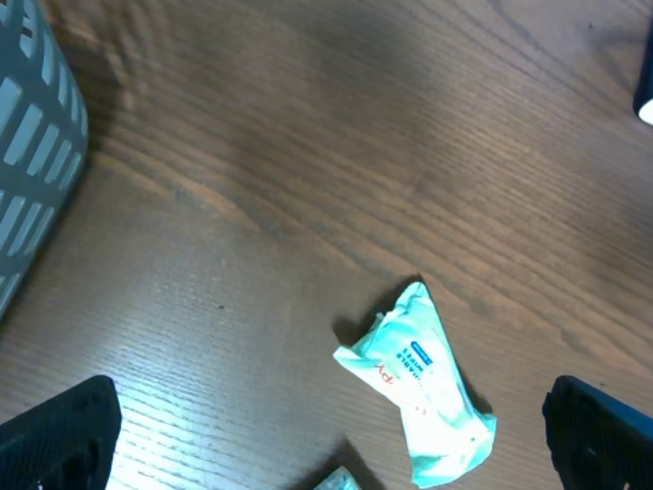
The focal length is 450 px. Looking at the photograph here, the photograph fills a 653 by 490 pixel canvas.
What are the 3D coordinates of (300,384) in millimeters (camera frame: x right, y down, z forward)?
(-17, 93, 298)

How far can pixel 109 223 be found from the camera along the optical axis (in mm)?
279

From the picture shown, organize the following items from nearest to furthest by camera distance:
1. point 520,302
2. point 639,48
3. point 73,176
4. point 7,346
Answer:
point 73,176 → point 7,346 → point 520,302 → point 639,48

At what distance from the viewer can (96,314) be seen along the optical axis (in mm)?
274

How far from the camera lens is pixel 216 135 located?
0.296 metres

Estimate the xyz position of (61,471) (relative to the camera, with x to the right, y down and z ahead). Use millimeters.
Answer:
(-49, 42, 82)

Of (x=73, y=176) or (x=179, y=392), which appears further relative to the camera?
(x=179, y=392)

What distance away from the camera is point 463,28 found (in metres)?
0.341

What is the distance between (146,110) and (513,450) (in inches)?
13.85

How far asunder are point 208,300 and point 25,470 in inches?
8.67

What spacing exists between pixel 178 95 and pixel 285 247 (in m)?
0.122

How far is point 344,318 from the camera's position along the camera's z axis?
0.307 m

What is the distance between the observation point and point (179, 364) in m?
0.283

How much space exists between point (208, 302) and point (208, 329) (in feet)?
0.058

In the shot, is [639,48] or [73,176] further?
[639,48]

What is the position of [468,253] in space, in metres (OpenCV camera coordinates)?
(0.105, 0.007, 0.330)

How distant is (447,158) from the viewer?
331mm

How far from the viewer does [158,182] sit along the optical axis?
0.941 ft

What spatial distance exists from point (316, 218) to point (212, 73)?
0.391ft

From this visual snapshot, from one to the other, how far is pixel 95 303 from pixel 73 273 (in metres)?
0.023

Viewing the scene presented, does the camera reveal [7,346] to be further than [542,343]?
No

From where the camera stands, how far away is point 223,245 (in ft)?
0.961

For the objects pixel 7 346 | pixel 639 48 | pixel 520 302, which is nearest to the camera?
pixel 7 346
